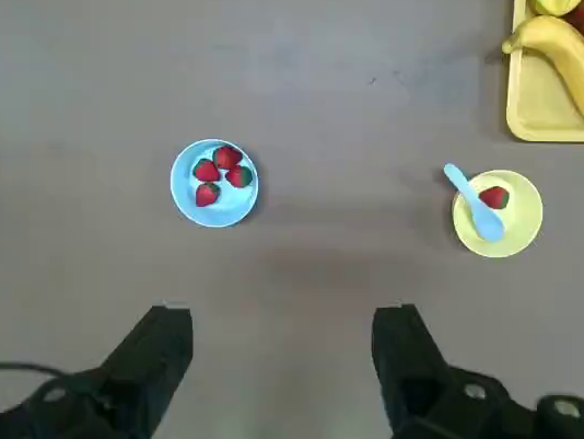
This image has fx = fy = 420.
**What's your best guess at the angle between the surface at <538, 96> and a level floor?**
1°

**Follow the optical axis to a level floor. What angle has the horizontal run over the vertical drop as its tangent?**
14°

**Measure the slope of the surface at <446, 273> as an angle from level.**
0°

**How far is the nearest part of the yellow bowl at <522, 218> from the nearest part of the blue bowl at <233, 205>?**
271 mm

